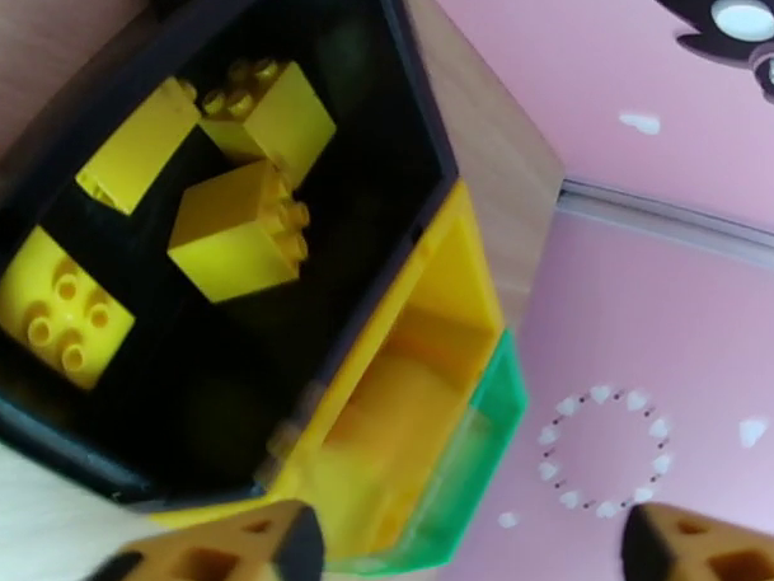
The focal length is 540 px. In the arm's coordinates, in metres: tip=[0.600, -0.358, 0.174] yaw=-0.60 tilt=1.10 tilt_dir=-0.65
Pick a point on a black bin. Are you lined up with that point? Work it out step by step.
Black bin: pixel (45, 430)
Spot straight below the gripper: (112, 325)
Gap right in the picture: about -0.041 m
Gap up in the picture: about -0.005 m
Picture right, in the arm's axes = (cos(yaw), sin(yaw)) = (cos(-0.60), sin(-0.60)) = (0.825, -0.565)
Picture up, in the arm's axes = (-sin(yaw), cos(yaw)) = (0.565, 0.825)
Move = gap right * picture right + gap up * picture up = -0.041 * (0.825, -0.565) + (-0.005) * (0.565, 0.825) = (-0.037, 0.019) m
New position = tip + move = (0.600, -0.358) + (-0.037, 0.019) = (0.563, -0.339) m
Length of the move = sqrt((-0.037)^2 + 0.019^2) = 0.042 m
Lined up (within 0.02 m)? 0.042 >= 0.02, so no
